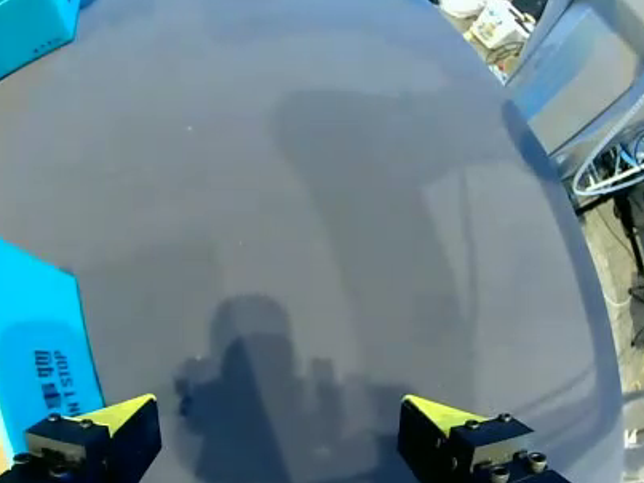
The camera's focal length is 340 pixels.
* **the spot at column 112, row 298 depth from viewpoint:** 10.4 inches
* **the spot at column 355, row 411 depth (from camera):** 10.8 inches
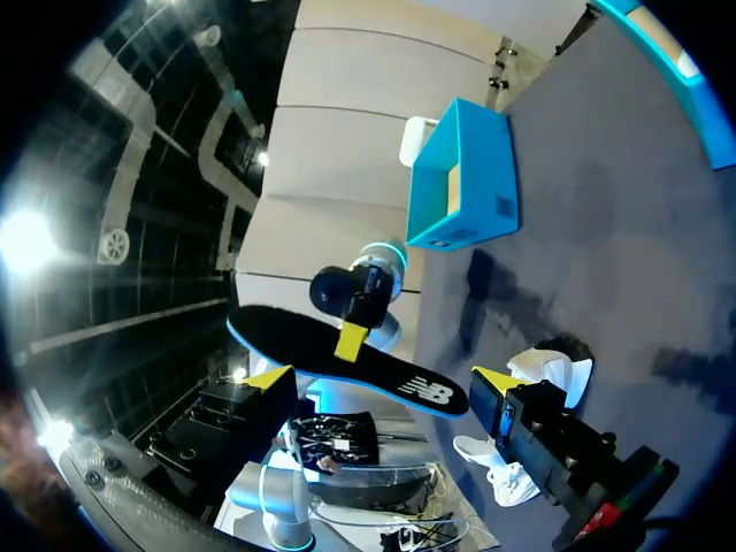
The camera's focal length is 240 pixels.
* **the spot at column 523, row 237 depth from viewpoint:** 16.1 inches
* **the spot at column 408, row 82 depth (from camera):** 58.2 inches
